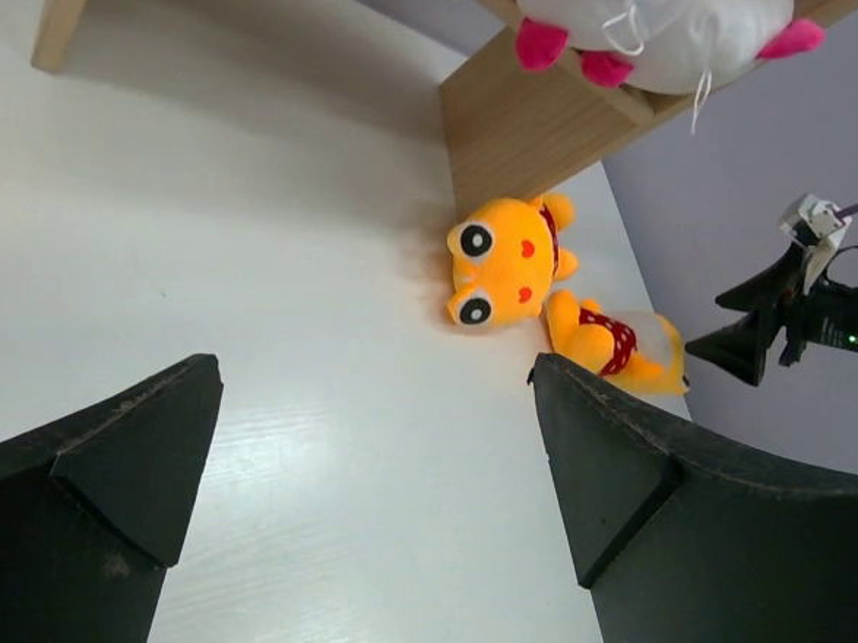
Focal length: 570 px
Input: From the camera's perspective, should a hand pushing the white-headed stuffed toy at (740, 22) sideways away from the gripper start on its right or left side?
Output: left
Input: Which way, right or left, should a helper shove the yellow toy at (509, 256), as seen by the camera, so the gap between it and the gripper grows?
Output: right
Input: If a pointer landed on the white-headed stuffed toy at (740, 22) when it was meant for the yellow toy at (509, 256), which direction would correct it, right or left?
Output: left
